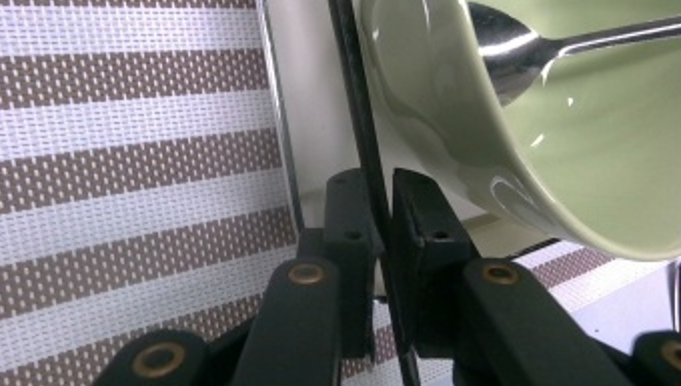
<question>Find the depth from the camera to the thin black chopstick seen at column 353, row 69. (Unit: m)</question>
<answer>0.090 m.</answer>
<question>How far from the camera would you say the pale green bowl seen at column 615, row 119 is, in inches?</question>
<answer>5.7 in.</answer>
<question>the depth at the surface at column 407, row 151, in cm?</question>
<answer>12.9 cm.</answer>
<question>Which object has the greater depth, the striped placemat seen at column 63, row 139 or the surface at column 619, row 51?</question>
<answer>The surface at column 619, row 51.</answer>
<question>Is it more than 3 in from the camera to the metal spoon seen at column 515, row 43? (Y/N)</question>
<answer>Y.</answer>
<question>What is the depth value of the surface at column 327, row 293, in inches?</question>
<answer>2.6 in.</answer>
